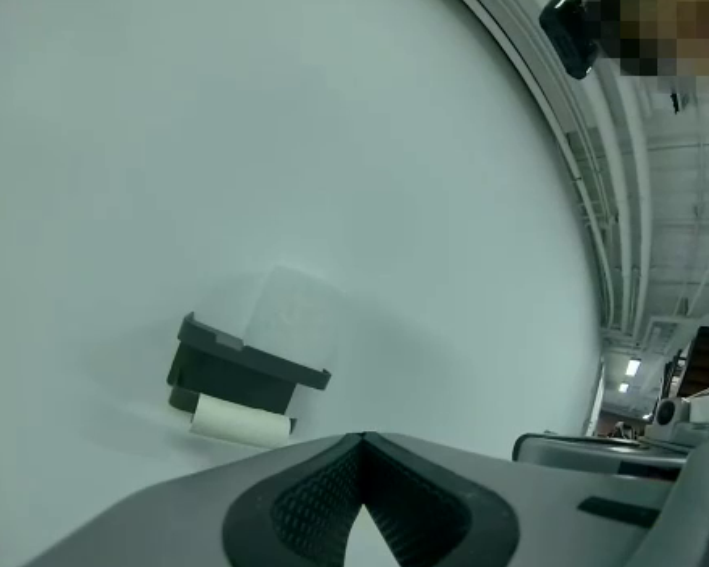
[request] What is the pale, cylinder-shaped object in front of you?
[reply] A white roll
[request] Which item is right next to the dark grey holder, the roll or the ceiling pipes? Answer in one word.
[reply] Roll
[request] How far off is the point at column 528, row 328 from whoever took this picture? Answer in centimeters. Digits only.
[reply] 75.9
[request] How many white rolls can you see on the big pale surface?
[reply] There is one white roll.
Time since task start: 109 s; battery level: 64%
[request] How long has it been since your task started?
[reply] It has been 109 s since the task started.
